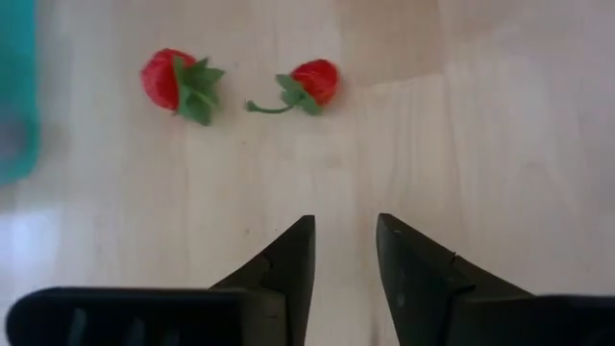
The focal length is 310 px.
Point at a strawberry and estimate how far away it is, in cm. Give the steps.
Pixel: (178, 78)
Edge pixels: (171, 109), (193, 56)
Size in the image = √((193 − 171)² + (109 − 56)²) = 57 px
Actual size ≈ 3.0 cm
Distance = focal length × actual size / size in the image = 310 × 3.0 / 57 = 16.3 cm
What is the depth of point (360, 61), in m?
0.154
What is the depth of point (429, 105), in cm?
14.2
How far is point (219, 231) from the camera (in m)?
0.163
